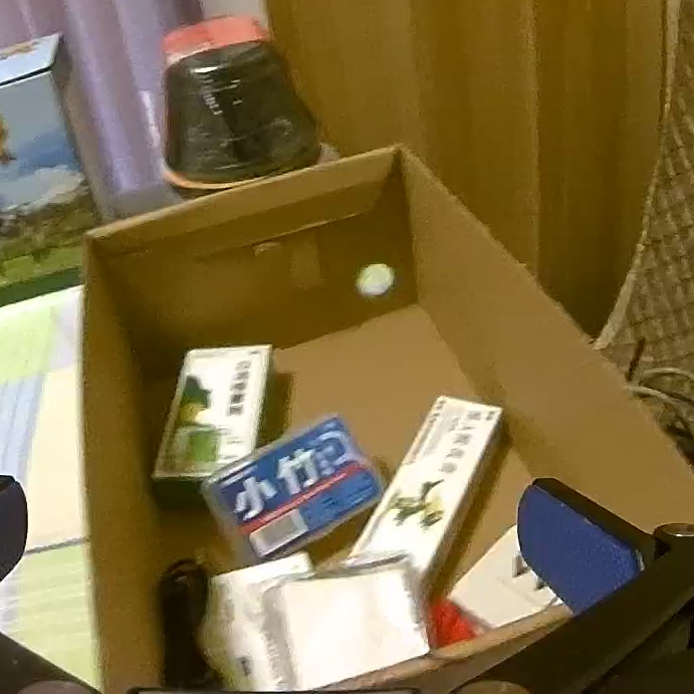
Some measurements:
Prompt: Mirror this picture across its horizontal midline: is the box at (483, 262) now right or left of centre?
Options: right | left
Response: right

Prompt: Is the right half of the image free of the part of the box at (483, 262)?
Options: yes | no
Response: no

